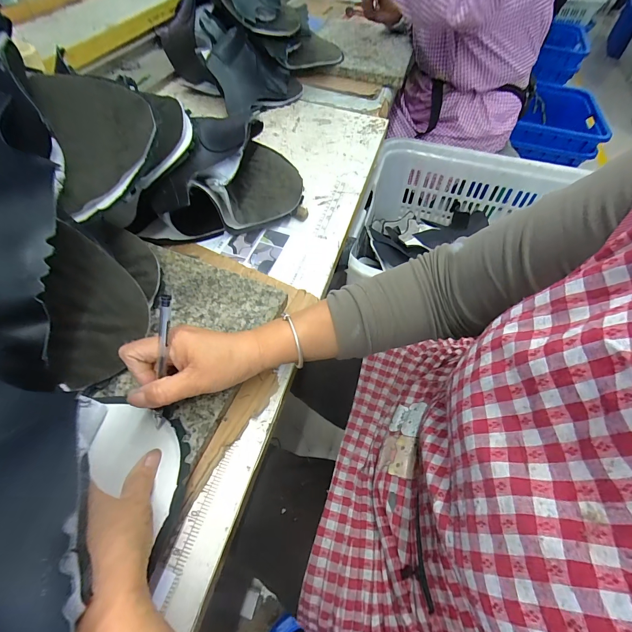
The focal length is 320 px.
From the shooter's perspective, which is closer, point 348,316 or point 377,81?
point 348,316

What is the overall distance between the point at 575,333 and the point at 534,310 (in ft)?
0.123

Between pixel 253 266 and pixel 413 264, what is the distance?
23.1 cm

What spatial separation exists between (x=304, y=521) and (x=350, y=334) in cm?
22.3

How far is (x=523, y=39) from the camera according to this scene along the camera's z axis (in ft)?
2.791

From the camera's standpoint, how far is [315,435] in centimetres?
106.0

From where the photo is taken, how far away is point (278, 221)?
0.527 metres

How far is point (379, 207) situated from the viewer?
1068 millimetres

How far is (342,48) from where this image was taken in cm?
90.4

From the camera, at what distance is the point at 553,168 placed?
0.870 meters

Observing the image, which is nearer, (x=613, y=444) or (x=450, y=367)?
(x=613, y=444)

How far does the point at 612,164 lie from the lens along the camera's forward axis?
0.227 meters

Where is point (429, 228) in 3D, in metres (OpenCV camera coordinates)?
(0.327, -0.251, 0.926)

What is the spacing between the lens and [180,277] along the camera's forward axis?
428 millimetres

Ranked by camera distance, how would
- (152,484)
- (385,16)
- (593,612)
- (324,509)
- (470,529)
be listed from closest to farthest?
(593,612)
(470,529)
(152,484)
(324,509)
(385,16)

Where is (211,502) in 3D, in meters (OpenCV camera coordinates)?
(-0.101, 0.181, 0.312)

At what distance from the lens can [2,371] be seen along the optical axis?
0.294 metres

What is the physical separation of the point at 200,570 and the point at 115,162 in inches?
17.08

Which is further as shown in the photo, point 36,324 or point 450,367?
point 450,367

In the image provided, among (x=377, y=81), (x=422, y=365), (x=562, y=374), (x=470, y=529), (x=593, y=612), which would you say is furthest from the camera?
(x=377, y=81)

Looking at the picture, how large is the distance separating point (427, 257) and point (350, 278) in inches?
9.10

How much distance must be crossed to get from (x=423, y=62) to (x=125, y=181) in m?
0.956

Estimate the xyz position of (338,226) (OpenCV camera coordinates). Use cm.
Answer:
(3.7, -15.1, 54.0)
